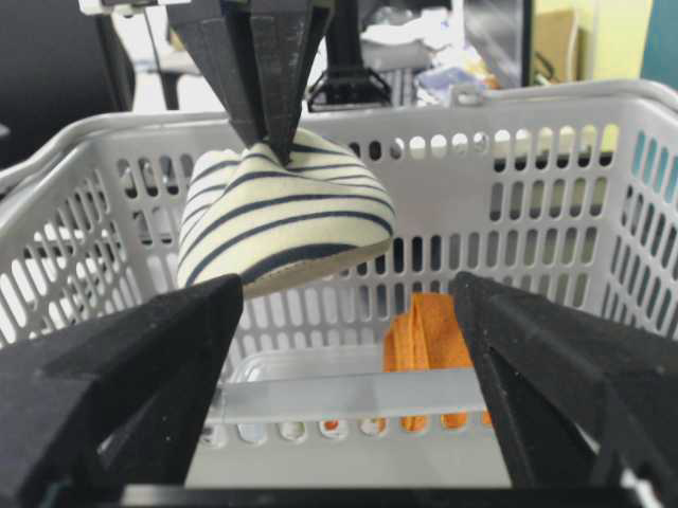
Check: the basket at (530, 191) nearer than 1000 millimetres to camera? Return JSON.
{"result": true}
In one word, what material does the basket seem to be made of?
plastic
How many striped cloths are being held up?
one
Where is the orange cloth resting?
in the basket
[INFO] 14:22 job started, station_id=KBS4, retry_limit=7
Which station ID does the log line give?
KBS4
